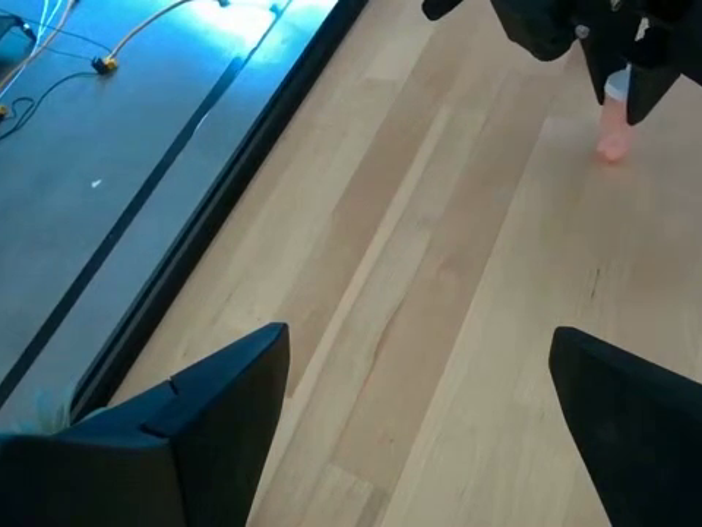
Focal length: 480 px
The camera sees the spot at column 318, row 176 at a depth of 43.8 centimetres.
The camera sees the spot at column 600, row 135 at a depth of 35.2 centimetres.
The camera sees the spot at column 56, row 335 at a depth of 166.5 centimetres.
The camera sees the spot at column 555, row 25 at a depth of 22.9 centimetres.
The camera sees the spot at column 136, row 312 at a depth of 40.9 centimetres.
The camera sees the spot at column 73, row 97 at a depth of 241.6 centimetres.
